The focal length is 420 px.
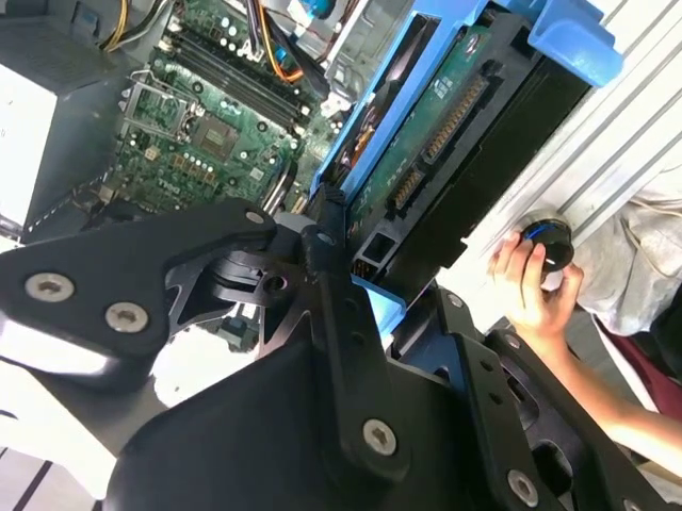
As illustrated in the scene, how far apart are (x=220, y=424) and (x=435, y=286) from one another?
0.085 meters

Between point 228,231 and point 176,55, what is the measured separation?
38.8 centimetres

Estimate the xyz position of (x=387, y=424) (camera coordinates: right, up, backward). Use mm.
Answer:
(8, -27, -67)

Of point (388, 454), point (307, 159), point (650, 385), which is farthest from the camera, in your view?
point (650, 385)

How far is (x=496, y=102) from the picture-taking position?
0.099 meters

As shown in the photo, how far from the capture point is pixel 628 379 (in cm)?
96.1

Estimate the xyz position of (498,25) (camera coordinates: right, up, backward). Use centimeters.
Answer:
(3.7, 5.4, -9.9)

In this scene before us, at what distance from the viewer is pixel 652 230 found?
73.6 centimetres

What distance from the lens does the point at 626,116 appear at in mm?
453

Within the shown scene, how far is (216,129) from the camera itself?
0.453 m

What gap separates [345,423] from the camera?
6.3cm

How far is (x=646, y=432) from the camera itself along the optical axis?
25.17 inches

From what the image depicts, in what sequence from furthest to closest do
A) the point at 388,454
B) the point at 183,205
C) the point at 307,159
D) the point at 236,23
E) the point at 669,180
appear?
the point at 669,180
the point at 183,205
the point at 307,159
the point at 236,23
the point at 388,454

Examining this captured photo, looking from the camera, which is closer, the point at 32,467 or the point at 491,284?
the point at 491,284

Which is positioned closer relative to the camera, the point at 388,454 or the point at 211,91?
the point at 388,454

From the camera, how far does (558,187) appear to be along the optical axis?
499mm

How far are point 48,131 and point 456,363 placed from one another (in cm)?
35.5

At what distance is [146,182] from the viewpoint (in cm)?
48.9

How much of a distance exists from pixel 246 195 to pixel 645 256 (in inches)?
27.70

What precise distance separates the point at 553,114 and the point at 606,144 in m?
0.457

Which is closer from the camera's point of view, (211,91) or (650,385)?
(211,91)

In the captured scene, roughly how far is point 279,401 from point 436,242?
0.067m

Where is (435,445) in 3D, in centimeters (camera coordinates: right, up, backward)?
(1.7, -3.4, -7.5)
